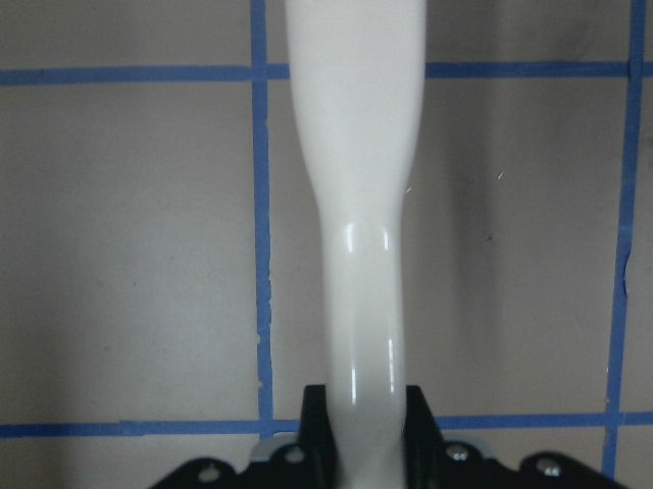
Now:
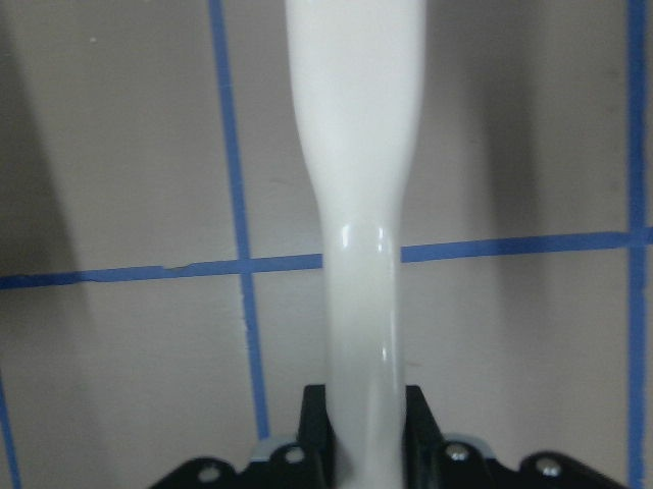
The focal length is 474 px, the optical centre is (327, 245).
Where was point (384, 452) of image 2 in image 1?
moved
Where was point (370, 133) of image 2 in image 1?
moved
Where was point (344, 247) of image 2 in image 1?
moved
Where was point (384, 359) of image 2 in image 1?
moved
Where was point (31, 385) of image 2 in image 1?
out of view
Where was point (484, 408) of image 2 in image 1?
[114, 240]
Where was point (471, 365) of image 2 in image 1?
[102, 197]
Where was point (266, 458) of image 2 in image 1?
on the gripper
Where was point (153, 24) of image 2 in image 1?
out of view
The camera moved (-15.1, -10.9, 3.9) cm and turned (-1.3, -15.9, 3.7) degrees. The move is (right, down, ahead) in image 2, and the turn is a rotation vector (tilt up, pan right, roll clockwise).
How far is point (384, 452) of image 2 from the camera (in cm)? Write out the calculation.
Same point in image 1: it moved, so can't triangulate
Depth by eye ≈ 13.4 cm
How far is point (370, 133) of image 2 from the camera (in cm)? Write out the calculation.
Same point in image 1: it moved, so can't triangulate
Depth by eye ≈ 12.9 cm
